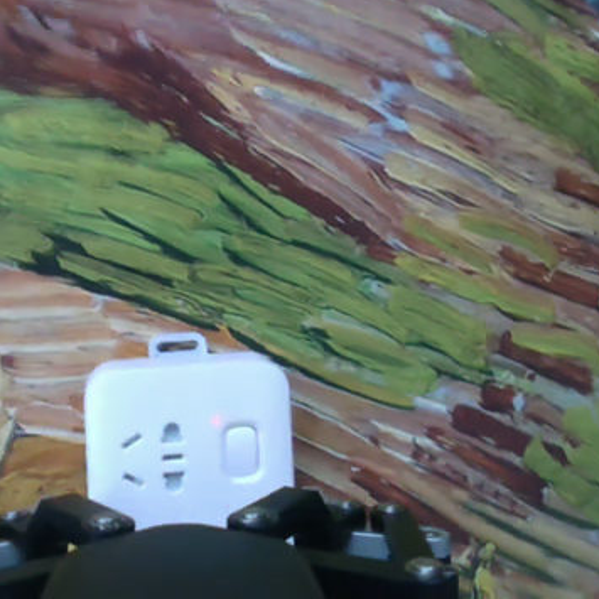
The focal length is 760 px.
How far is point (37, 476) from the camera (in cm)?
28.4
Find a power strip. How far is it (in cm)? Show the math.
Position in the image: (186, 407)
Edges: (87, 434), (291, 426)
Apparent size = √((291 − 87)² + (434 − 426)²) = 204 px
Real size ≈ 7.0 cm
Distance from the camera = focal length × real size / apparent size = 760 × 7.0 / 204 = 26.1 cm
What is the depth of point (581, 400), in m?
0.311
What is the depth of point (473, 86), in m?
0.299
